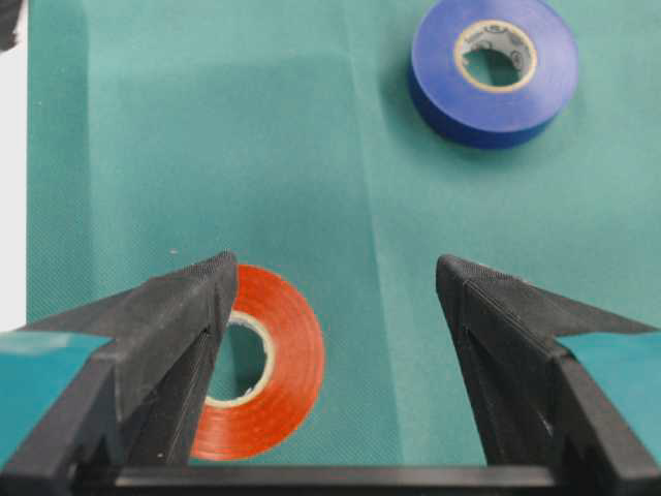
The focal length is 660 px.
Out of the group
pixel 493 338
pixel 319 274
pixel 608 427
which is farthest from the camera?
pixel 319 274

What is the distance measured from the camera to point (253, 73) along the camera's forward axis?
0.31 metres

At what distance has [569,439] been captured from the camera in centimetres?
8.8

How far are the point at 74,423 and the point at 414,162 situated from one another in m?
0.23

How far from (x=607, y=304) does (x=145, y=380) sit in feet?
0.74

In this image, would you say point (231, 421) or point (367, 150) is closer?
point (231, 421)

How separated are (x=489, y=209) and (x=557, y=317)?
189 millimetres

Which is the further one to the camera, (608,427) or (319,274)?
(319,274)

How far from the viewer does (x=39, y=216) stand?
0.28 meters

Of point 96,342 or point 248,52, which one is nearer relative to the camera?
point 96,342

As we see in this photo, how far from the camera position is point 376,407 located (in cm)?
26.4

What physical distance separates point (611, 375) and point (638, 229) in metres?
0.23

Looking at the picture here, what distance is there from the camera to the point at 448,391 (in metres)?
0.27

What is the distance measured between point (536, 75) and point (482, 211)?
0.07m

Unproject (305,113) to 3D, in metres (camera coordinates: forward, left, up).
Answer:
(0.304, 0.007, 0.060)

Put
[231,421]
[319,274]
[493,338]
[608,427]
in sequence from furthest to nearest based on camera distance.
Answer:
[319,274], [231,421], [493,338], [608,427]

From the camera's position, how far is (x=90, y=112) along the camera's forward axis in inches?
11.86

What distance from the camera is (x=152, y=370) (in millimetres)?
114

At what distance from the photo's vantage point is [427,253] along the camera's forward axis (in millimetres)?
285

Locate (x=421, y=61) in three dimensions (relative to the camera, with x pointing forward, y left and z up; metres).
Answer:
(0.294, -0.045, 0.082)

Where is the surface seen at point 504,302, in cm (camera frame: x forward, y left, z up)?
(11.8, -3.3, -1.0)

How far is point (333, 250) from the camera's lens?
0.28 meters

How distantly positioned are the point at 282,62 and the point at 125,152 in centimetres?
8.4
